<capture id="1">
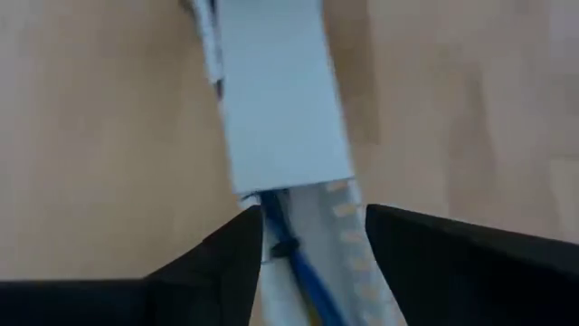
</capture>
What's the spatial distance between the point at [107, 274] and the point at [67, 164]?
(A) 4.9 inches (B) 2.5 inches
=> (B) 2.5 inches
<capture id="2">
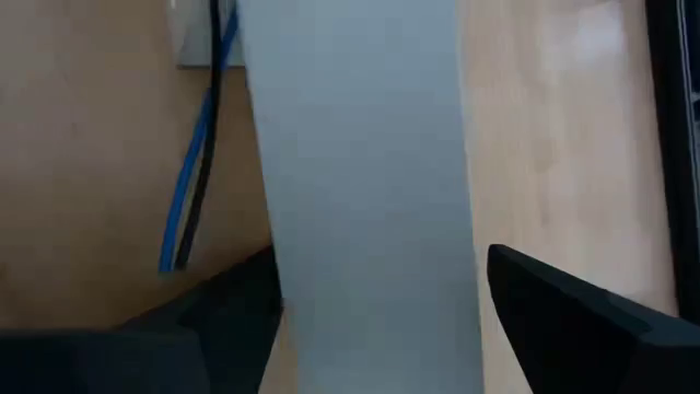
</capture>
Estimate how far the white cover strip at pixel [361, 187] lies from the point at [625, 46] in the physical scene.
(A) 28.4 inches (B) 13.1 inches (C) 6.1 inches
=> (B) 13.1 inches
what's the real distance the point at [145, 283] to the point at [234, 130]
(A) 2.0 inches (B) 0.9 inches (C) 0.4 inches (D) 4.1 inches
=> (A) 2.0 inches
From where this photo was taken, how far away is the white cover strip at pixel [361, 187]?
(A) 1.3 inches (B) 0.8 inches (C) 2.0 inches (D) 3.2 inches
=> (D) 3.2 inches
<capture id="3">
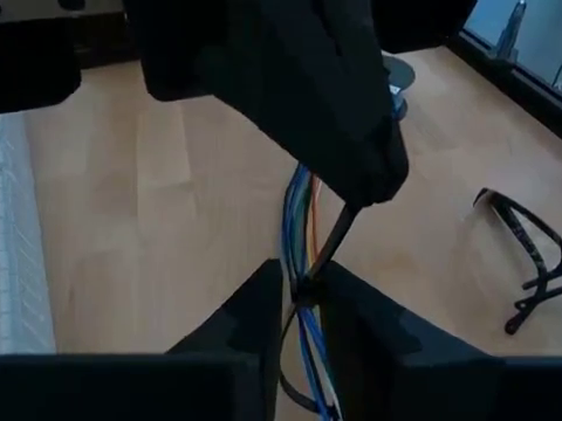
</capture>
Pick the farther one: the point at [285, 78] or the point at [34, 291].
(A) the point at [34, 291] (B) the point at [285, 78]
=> (A) the point at [34, 291]
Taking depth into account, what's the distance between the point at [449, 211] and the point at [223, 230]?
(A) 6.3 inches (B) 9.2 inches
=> (A) 6.3 inches
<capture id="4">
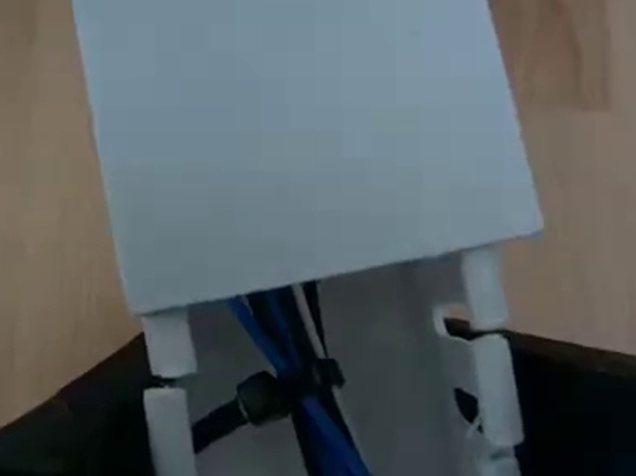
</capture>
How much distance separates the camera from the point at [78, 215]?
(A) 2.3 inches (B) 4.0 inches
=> (B) 4.0 inches
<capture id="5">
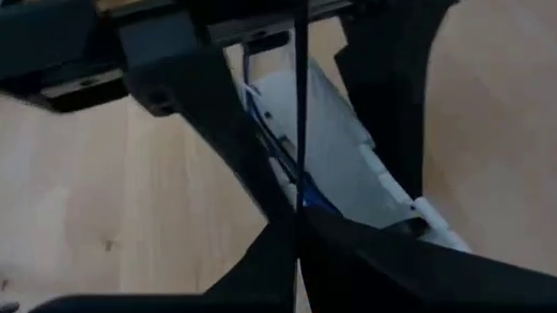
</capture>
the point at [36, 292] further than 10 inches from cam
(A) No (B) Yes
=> (A) No
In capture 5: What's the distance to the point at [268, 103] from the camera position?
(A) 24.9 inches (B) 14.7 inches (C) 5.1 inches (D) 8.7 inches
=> (D) 8.7 inches
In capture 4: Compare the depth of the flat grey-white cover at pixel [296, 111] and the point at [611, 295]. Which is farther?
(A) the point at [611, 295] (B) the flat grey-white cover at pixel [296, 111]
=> (A) the point at [611, 295]
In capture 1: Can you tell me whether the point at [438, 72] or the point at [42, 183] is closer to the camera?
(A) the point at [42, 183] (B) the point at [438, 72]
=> (A) the point at [42, 183]
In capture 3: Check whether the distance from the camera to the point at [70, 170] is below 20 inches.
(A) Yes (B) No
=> (A) Yes
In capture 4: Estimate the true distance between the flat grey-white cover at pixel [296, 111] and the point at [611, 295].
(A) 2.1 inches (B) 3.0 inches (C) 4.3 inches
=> (B) 3.0 inches
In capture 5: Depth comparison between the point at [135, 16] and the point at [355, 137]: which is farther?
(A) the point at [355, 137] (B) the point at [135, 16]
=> (A) the point at [355, 137]
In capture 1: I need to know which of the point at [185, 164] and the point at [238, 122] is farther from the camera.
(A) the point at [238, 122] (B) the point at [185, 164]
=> (B) the point at [185, 164]
